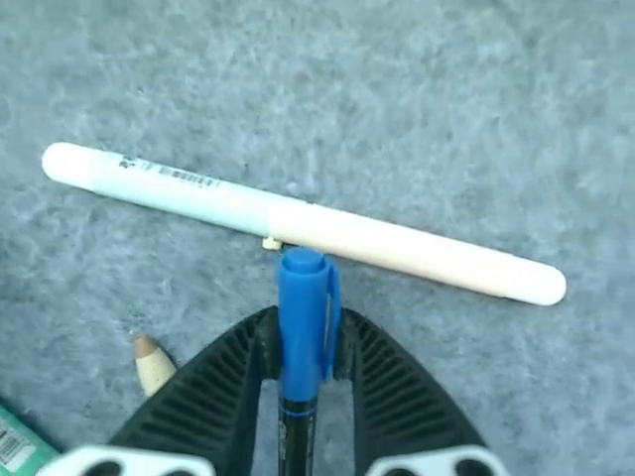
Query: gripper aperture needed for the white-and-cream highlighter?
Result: 1.2 centimeters.
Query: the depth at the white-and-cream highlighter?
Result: 11.7 centimeters.
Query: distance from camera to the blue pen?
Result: 10.8 centimeters.
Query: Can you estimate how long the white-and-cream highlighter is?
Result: 14.4 centimeters.
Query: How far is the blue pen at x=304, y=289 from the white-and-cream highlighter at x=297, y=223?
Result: 1.9 centimeters.
